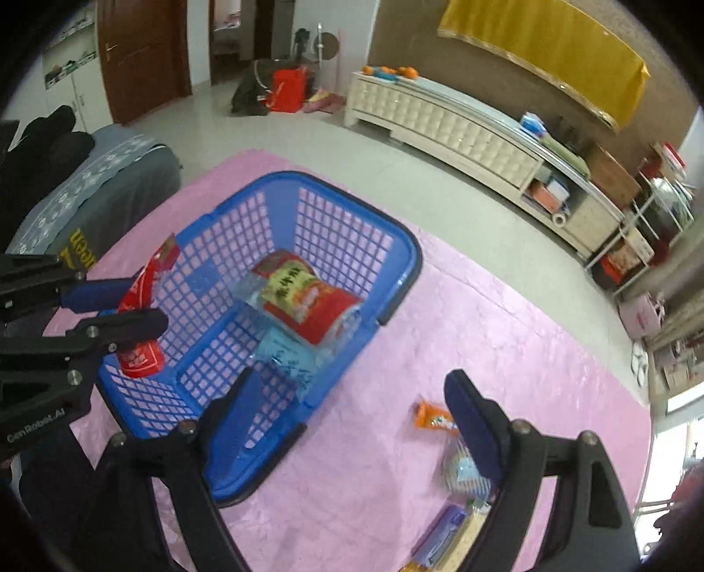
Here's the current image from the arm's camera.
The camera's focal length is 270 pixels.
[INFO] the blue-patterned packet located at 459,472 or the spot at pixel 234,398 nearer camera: spot at pixel 234,398
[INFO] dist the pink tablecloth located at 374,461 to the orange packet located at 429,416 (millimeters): 75
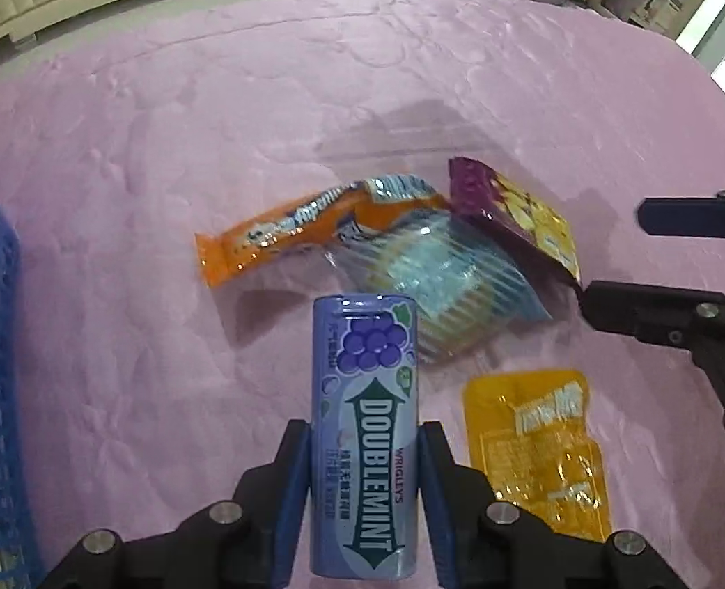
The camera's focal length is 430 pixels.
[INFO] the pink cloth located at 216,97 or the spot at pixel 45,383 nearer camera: spot at pixel 45,383
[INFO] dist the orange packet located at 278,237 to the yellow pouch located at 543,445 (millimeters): 135
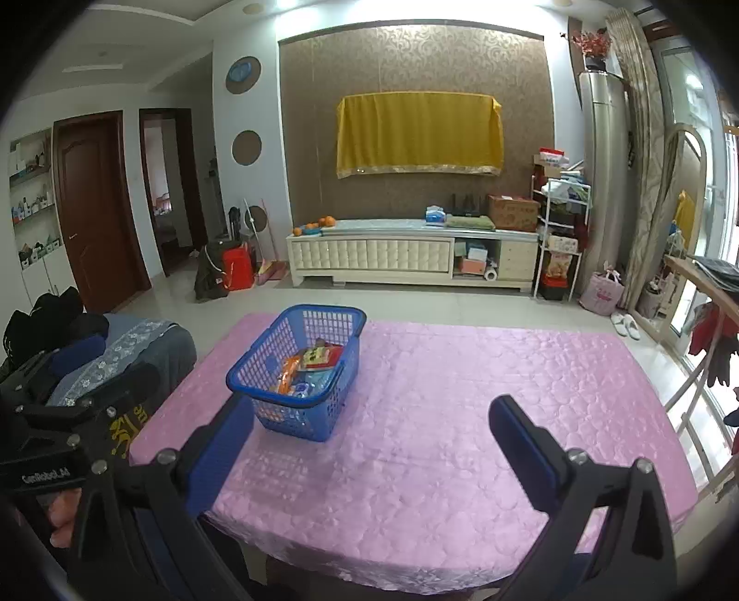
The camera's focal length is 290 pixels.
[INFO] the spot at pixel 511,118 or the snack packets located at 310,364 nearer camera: snack packets located at 310,364
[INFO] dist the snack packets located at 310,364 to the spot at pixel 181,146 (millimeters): 3892
